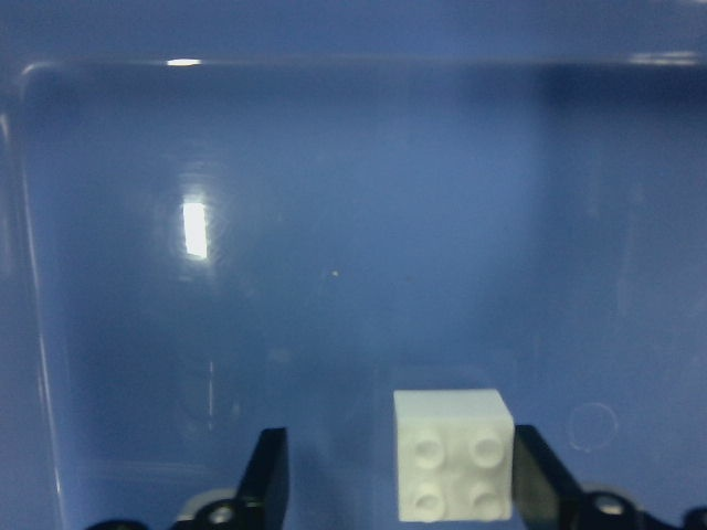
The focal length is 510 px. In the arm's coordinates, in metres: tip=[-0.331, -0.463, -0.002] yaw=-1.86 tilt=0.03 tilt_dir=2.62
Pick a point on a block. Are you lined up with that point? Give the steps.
Block: at (455, 433)
Where the gripper would land: (396, 450)
Error right in the picture ~ 0.016 m
Error up in the picture ~ 0.014 m
Picture right, in the arm's axes = (cos(yaw), sin(yaw)) = (cos(-1.86), sin(-1.86)) = (-0.285, -0.958)
Picture up, in the arm's axes = (-sin(yaw), cos(yaw)) = (0.958, -0.285)
Move = error right * picture right + error up * picture up = 0.016 * (-0.285, -0.958) + 0.014 * (0.958, -0.285) = (0.009, -0.019) m
New position = tip + move = (-0.331, -0.463) + (0.009, -0.019) = (-0.322, -0.482) m
Length of the move = sqrt(0.009**2 + (-0.019)**2) = 0.021 m
Lined up (within 0.02 m)? 0.021 >= 0.02, so no
